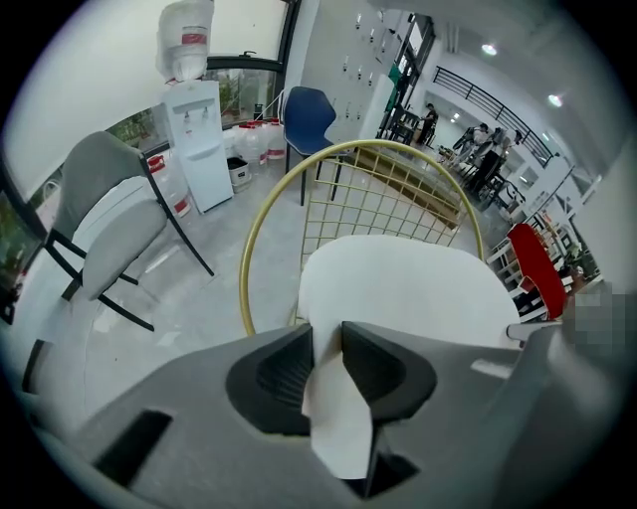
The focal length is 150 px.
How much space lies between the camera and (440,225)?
1.551 m

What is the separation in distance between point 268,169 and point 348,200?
2.774 feet

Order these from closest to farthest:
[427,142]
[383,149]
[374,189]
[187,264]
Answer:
[187,264] < [374,189] < [383,149] < [427,142]

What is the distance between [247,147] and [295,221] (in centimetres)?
75.9

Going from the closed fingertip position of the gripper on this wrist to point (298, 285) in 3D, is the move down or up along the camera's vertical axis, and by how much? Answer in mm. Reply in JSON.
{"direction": "down", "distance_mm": 127}

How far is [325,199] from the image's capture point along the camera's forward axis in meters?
1.296

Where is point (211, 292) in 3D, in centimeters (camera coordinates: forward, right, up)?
(66.6, -57.4, -20.8)

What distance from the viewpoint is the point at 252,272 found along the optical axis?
78.1 centimetres

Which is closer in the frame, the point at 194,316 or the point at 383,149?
the point at 194,316

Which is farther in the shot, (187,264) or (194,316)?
(187,264)

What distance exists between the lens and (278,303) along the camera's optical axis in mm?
724

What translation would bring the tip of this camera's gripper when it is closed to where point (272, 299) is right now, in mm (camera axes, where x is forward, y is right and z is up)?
(617, -263, -186)

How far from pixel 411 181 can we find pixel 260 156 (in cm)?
195.0

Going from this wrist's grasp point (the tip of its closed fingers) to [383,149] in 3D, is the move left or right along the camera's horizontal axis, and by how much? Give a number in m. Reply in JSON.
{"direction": "right", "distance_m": 0.976}

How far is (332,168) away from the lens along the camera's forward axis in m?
1.701

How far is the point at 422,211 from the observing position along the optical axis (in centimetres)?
162.5

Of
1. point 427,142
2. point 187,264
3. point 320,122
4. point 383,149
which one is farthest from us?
point 427,142

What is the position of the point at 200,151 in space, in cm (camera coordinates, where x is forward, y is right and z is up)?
(64.5, -71.9, 60.0)

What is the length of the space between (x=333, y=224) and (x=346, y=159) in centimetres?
135.8

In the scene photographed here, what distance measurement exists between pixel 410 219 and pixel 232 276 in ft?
5.464

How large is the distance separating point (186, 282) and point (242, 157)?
105.6cm

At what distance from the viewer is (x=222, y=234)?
0.876 m

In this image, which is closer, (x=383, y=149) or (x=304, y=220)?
(x=304, y=220)

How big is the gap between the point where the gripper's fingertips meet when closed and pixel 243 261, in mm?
147

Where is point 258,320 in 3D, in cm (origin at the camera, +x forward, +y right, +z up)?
(65.4, -30.6, -32.5)

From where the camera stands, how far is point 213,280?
70.3cm

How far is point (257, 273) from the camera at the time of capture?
786 mm
